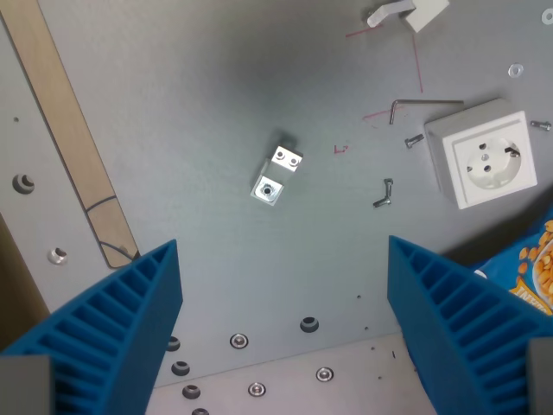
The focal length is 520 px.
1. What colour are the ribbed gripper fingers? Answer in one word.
Blue
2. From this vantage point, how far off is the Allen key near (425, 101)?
380 mm
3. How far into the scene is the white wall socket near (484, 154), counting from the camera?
367 mm
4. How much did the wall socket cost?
The photo doesn't show what the wall socket cost, so I can't tell.
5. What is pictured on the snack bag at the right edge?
The bag has a picture of nuts on it.
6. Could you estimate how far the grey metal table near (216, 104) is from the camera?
377 mm
